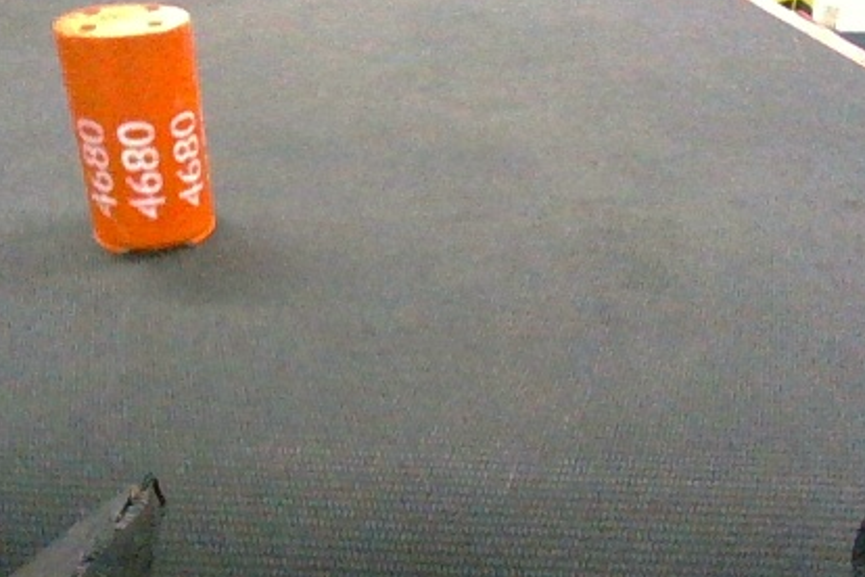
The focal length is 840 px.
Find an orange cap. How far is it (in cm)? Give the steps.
Position in the image: (138, 126)
Edges: (119, 5), (160, 250)
Apparent size = √((160 − 119)² + (250 − 5)²) = 248 px
Physical size ≈ 8.8 cm
Distance = focal length × physical size / apparent size = 840 × 8.8 / 248 = 29.8 cm
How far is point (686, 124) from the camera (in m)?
0.47
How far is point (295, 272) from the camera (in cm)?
30.6
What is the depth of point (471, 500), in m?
0.22
